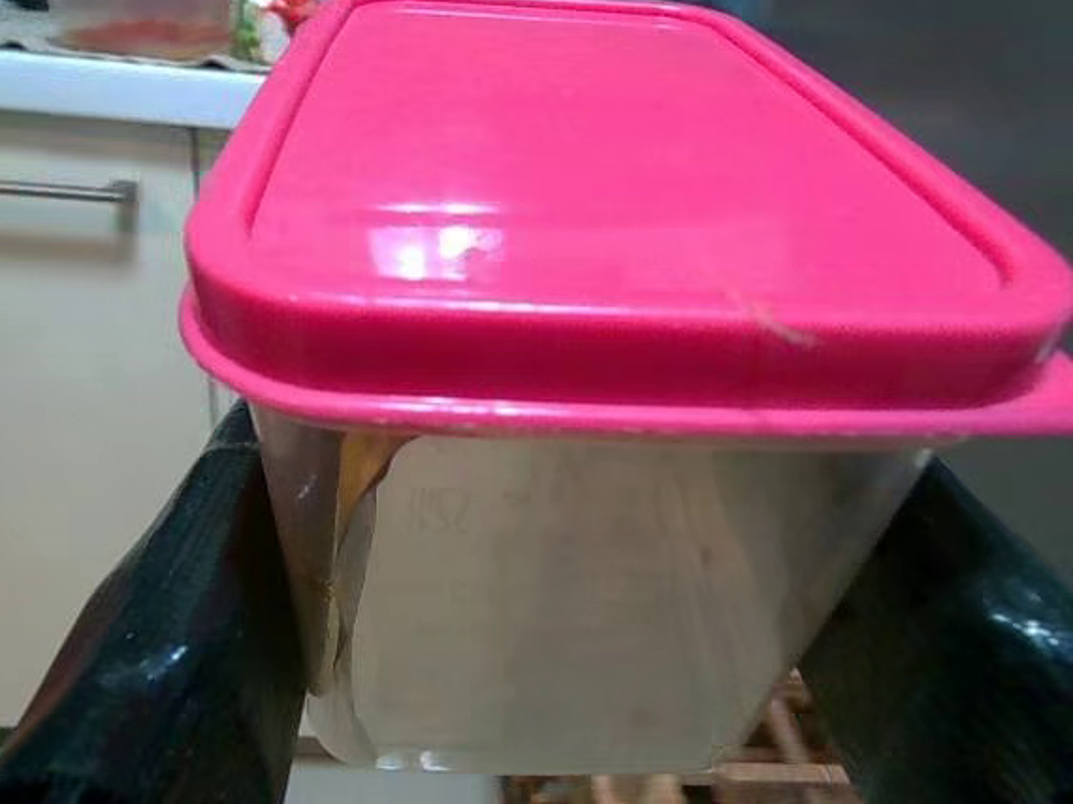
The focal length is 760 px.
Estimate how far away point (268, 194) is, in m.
0.06
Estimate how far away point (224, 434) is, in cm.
7.4
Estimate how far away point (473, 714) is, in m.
0.09
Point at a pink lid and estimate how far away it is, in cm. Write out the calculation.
Pixel: (490, 211)
Edge pixels: (200, 201), (1030, 234)
Span in pixels = √((1030 − 200)² + (234 − 201)²) = 831 px
Actual span ≈ 6.8 cm
Depth = focal length × actual span ÷ span in pixels = 760 × 6.8 ÷ 831 = 6.2 cm
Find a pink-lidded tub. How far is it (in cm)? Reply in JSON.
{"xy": [603, 324], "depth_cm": 5.2}
